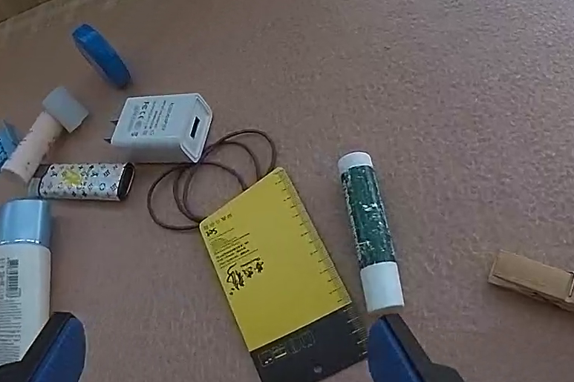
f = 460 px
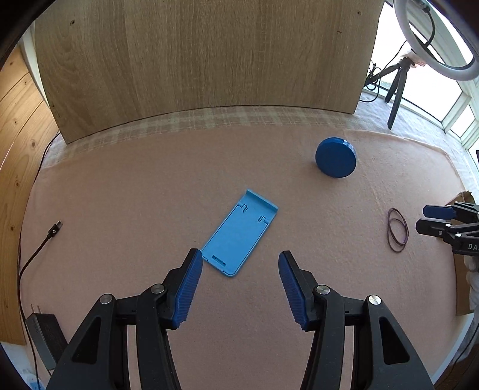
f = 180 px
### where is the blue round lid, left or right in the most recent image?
right

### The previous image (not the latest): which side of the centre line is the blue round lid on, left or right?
left

